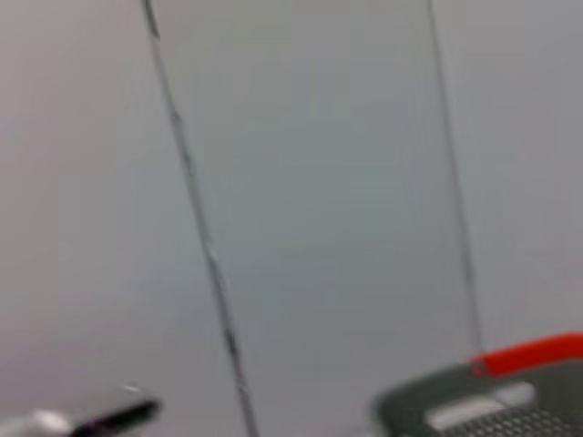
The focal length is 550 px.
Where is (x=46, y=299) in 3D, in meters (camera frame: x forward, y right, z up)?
(0.721, -0.324, -0.103)

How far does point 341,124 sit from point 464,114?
16.1 cm

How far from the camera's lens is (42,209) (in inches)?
27.64

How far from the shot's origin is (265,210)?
29.58 inches

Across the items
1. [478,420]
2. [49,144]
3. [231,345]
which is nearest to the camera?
[478,420]

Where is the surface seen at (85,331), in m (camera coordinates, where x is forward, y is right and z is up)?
(0.737, -0.280, -0.148)

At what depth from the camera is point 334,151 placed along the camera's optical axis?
0.754 m

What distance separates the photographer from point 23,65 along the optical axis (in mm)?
673

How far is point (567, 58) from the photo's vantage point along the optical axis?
544 mm

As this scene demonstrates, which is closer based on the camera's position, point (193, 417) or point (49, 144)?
point (49, 144)

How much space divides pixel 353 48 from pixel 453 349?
466 mm

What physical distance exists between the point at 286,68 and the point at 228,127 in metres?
0.109

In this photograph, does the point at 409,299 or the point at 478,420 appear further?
the point at 409,299

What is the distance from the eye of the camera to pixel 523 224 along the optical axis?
0.665m

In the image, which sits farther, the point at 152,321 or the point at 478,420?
the point at 152,321

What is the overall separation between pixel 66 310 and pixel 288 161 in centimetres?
35.1

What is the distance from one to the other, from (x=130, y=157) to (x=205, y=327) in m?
0.251

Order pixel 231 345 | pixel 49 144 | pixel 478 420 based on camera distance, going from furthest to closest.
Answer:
pixel 231 345 → pixel 49 144 → pixel 478 420

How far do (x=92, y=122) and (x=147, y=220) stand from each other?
0.140 m

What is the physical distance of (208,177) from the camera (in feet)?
2.398

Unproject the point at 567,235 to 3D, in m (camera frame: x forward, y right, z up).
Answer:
(0.596, 0.290, -0.016)

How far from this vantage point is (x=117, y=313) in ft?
2.428

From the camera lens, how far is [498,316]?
0.772 meters
